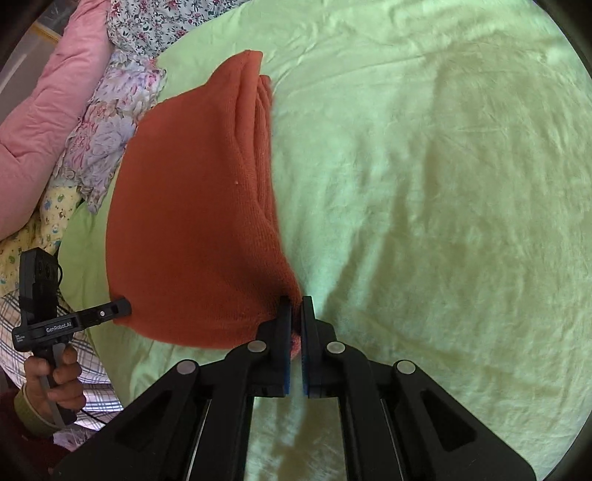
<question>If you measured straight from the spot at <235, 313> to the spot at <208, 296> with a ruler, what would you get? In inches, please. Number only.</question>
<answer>0.9</answer>
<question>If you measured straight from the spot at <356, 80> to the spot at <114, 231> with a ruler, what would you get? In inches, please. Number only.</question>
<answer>11.0</answer>
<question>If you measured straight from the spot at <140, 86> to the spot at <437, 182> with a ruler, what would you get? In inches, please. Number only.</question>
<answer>25.5</answer>
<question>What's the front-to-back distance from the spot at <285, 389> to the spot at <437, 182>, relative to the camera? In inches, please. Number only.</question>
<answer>1.4</answer>
